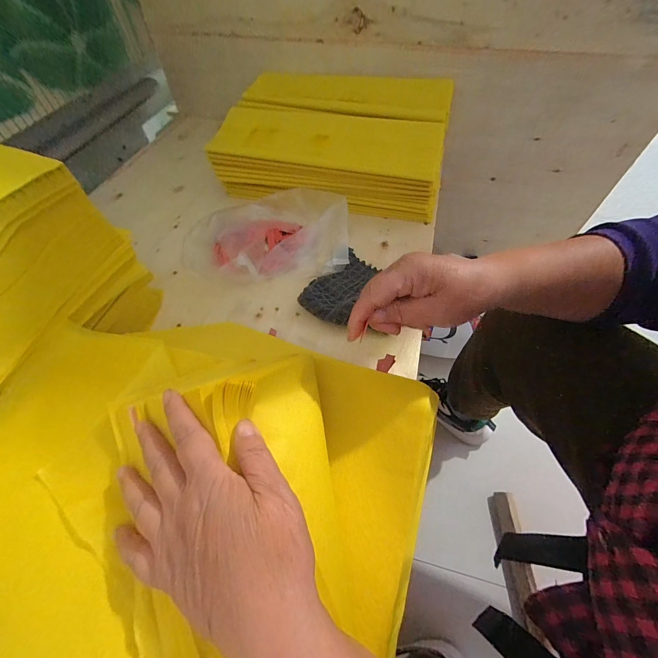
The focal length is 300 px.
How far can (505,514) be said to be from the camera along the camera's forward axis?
601 millimetres

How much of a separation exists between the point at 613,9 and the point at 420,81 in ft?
0.925

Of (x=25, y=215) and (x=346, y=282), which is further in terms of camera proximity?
(x=346, y=282)

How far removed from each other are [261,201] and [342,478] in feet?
1.320

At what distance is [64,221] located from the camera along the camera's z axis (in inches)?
10.80

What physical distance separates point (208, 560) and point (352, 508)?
136 mm

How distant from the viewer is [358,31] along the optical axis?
545 millimetres

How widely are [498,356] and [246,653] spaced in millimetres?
403

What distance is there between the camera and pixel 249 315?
0.410m

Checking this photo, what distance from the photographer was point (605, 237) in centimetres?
25.8

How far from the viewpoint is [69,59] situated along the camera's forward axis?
51.4 centimetres

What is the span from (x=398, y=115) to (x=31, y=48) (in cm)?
57.1

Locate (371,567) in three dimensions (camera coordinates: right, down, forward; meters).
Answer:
(0.033, 0.189, 0.240)

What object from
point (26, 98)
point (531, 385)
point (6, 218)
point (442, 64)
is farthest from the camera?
point (442, 64)

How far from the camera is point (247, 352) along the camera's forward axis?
305 millimetres

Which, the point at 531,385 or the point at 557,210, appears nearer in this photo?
the point at 531,385

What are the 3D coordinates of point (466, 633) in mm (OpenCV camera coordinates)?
(243, 536, 536)

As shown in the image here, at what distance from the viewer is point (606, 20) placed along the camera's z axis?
0.469 meters

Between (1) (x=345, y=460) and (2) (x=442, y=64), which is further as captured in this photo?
(2) (x=442, y=64)

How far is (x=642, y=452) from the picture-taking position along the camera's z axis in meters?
0.206

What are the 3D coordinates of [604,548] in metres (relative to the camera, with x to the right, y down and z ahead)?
(0.177, 0.141, 0.195)

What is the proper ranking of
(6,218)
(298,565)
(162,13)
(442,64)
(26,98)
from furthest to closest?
(162,13)
(442,64)
(26,98)
(6,218)
(298,565)

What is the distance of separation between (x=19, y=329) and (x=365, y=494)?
33.0cm
